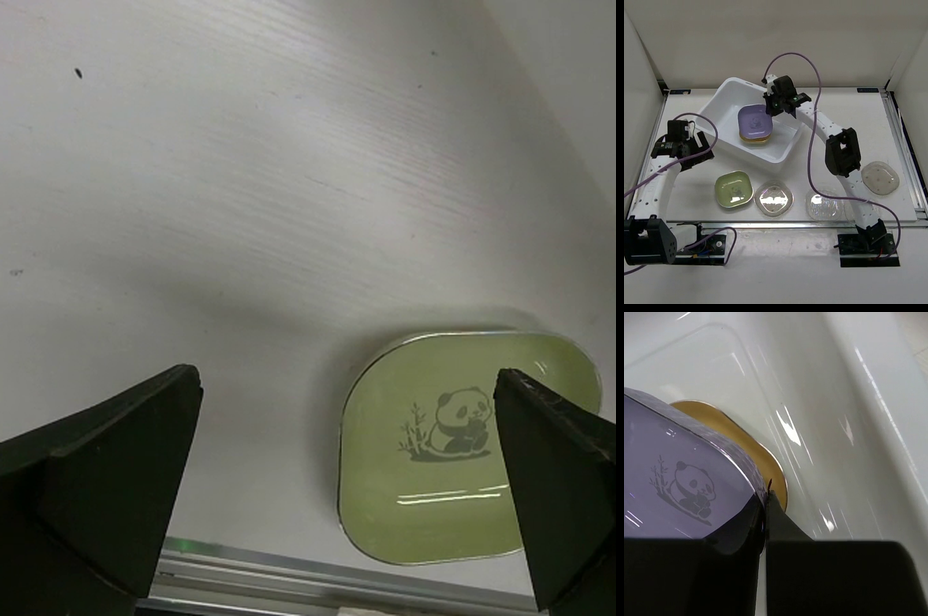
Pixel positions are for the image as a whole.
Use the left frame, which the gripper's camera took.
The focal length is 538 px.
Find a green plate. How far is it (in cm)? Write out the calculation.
Position in the image: (463, 464)
Opposite edges: (469, 332), (469, 559)
Size in the image = 559 - 332 = 227 px
True size ≈ 13.4 cm
Depth = focal length · true size / size in the image = 538 · 13.4 / 227 = 31.8 cm
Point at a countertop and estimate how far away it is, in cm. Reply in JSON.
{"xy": [211, 191], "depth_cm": 24.8}
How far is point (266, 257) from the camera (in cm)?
26.3
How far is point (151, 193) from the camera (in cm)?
24.4
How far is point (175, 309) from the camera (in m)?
0.264
